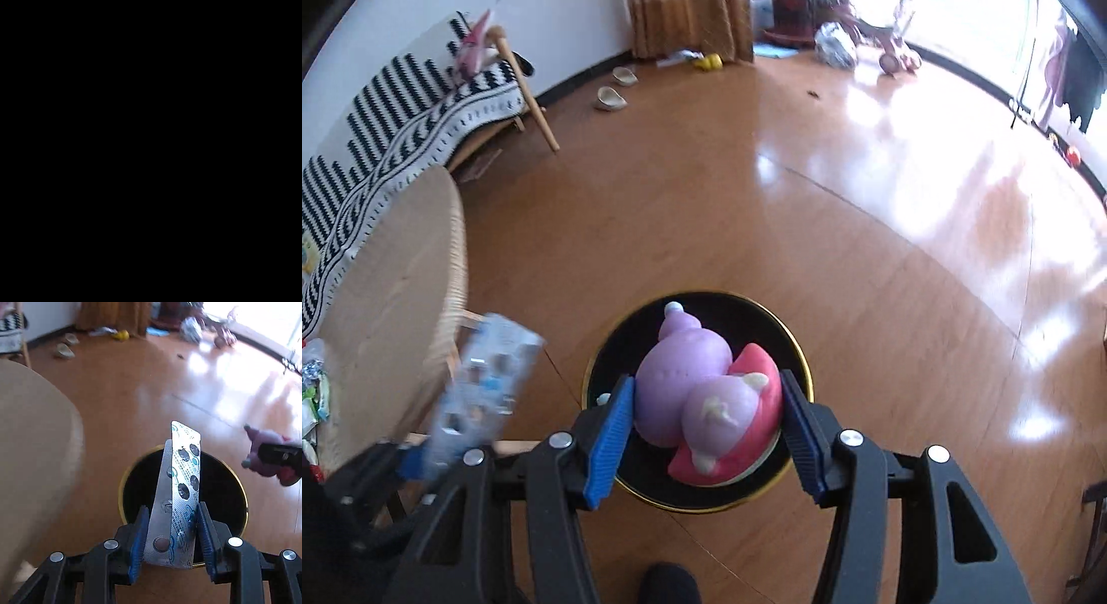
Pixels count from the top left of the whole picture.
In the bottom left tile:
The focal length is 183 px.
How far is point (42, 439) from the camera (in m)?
0.117
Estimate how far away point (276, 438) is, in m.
0.158
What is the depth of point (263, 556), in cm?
7.0
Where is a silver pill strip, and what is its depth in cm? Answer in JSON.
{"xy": [178, 497], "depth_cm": 12.2}
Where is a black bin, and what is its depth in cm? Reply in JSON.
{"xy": [226, 485], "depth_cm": 38.7}
